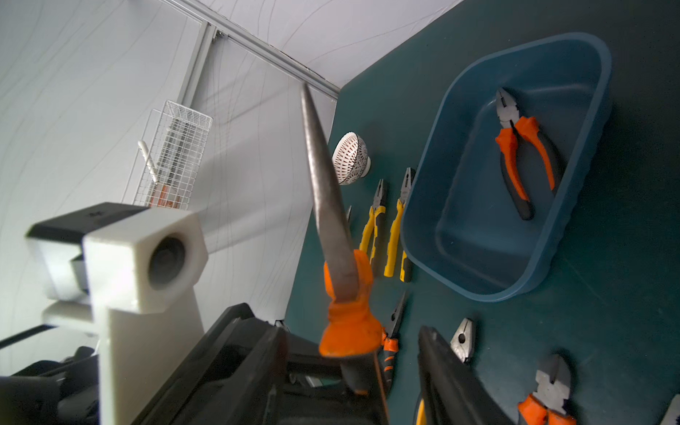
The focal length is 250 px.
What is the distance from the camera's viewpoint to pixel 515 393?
24.1 centimetres

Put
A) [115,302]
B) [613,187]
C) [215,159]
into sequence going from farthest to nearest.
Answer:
[215,159] → [613,187] → [115,302]

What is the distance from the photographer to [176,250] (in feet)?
0.33

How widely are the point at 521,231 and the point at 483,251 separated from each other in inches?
1.80

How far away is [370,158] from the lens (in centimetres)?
55.2

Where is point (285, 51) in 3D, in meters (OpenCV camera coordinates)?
(-0.160, -0.441, 0.710)

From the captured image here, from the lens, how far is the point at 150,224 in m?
0.09

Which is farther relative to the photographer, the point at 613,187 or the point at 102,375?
the point at 613,187

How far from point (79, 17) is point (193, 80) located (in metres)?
0.22

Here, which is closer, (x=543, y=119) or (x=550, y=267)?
(x=550, y=267)

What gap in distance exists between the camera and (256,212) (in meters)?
0.73

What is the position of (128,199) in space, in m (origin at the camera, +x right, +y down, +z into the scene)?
(-0.484, -0.029, 0.572)

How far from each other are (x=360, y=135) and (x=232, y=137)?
0.36 metres

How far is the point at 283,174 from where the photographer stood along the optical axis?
759 millimetres

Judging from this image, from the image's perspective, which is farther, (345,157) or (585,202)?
(345,157)

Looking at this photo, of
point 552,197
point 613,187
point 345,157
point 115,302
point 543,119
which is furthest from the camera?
point 345,157

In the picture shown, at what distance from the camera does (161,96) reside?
0.59 meters

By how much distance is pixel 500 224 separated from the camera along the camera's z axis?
28.5 cm

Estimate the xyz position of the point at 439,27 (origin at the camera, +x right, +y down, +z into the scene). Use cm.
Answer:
(19.5, -33.9, 46.7)

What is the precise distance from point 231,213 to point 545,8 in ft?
2.42

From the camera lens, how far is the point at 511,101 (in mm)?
289

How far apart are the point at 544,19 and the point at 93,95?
2.711ft

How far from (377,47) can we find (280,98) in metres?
0.31
